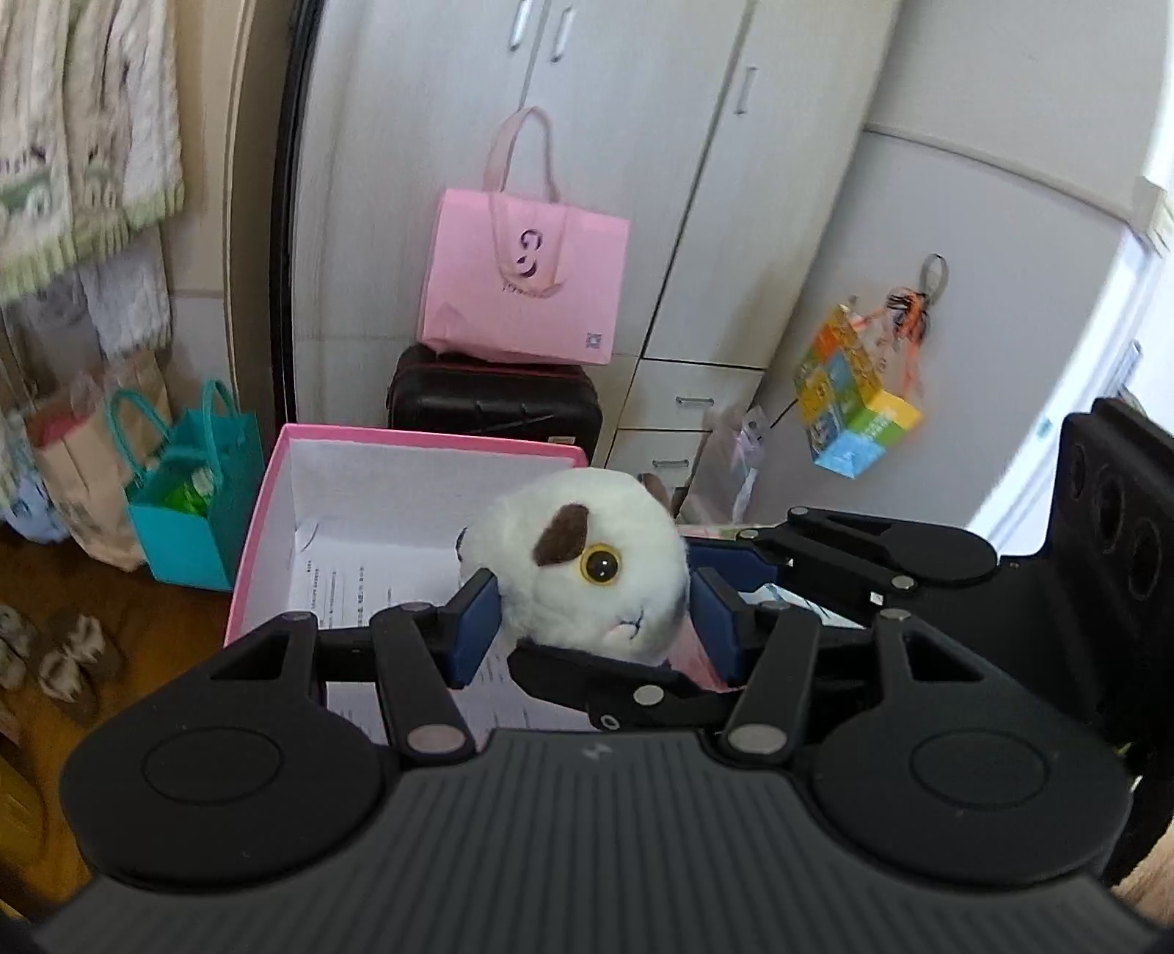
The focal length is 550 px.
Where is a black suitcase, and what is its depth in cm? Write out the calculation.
Location: (438, 392)
Edges: (392, 382), (602, 415)
Apparent size = √((602 - 392)² + (415 - 382)²) = 213 px
Real size ≈ 35.4 cm
Depth = focal length · real size / apparent size = 550 · 35.4 / 213 = 91.4 cm
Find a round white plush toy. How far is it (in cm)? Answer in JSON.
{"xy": [585, 555], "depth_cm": 13.4}
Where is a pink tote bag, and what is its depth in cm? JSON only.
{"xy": [523, 279], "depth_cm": 83.7}
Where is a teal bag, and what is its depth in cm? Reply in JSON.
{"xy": [189, 548], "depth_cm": 70.7}
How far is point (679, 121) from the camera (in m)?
0.838
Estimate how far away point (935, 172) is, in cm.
77.8
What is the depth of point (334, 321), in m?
0.895
